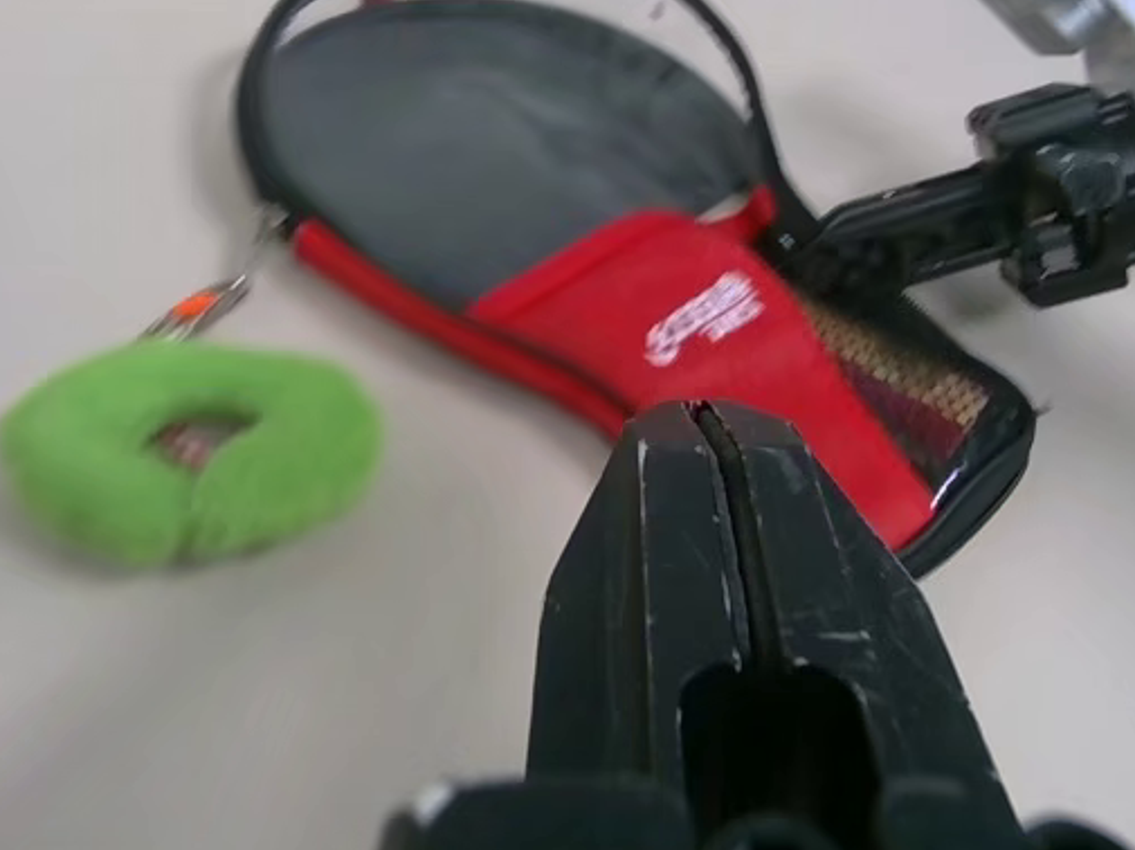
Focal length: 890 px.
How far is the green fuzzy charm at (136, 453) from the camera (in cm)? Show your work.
Actual size ~ 7.5 cm
Edge pixels: (3, 453), (376, 453)
Size in the image = 376 - 3 = 373 px
Depth = focal length * actual size / size in the image = 890 * 7.5 / 373 = 17.9 cm
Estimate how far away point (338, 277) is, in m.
0.241
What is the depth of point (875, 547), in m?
0.070
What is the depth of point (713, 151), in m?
0.313
